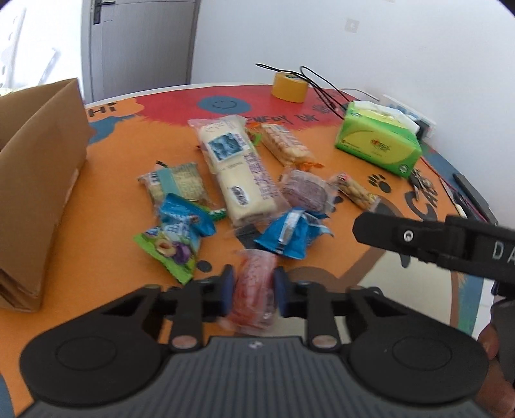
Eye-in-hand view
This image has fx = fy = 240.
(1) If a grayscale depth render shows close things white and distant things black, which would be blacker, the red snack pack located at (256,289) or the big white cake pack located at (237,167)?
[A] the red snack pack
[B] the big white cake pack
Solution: B
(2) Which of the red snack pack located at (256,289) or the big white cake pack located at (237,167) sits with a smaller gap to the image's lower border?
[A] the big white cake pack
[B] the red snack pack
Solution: B
